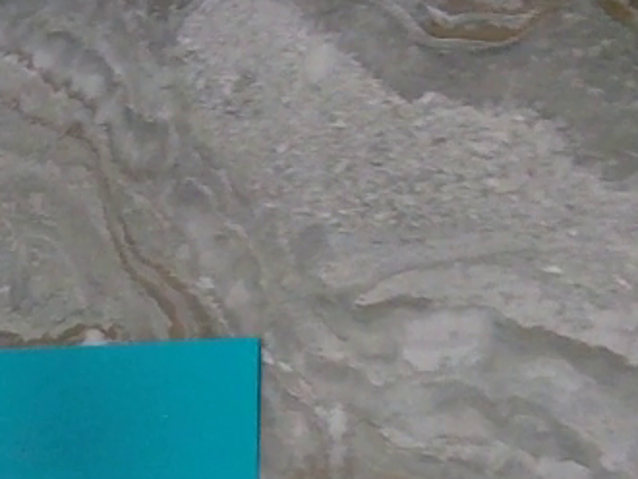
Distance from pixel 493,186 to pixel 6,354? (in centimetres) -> 20.3 centimetres
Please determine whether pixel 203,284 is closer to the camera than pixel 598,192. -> no
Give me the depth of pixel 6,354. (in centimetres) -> 29.1 centimetres
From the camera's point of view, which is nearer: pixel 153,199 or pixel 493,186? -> pixel 493,186
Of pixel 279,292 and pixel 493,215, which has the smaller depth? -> pixel 493,215
